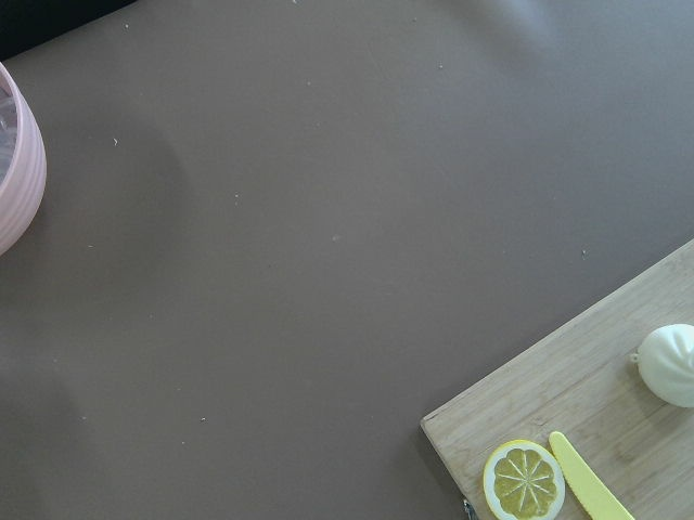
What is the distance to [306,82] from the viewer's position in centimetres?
46.7

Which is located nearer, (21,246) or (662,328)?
(662,328)

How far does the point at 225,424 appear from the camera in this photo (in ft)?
1.27

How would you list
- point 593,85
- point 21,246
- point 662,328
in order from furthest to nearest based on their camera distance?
point 593,85 → point 21,246 → point 662,328

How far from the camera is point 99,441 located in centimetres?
38.2

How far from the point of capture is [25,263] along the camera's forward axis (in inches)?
16.50

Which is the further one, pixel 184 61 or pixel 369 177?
pixel 184 61

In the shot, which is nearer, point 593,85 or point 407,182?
point 407,182

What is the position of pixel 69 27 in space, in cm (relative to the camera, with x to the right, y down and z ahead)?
(-26.5, -22.5, 47.9)

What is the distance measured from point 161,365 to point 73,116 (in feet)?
0.80

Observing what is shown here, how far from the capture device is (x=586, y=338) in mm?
391

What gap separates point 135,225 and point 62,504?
0.721ft

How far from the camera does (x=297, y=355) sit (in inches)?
15.74

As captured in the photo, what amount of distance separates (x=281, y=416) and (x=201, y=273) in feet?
0.44

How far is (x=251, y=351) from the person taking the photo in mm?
401

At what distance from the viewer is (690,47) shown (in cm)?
48.1

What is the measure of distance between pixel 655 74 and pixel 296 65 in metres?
0.34

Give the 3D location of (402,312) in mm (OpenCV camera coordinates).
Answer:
(45, 40, 410)

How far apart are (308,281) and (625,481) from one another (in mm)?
280

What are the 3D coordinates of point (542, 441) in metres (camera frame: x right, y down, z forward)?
(0.143, 0.131, 0.370)

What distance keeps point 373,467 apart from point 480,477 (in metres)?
0.08

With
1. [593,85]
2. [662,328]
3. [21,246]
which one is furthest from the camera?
[593,85]

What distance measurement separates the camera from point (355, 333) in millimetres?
405
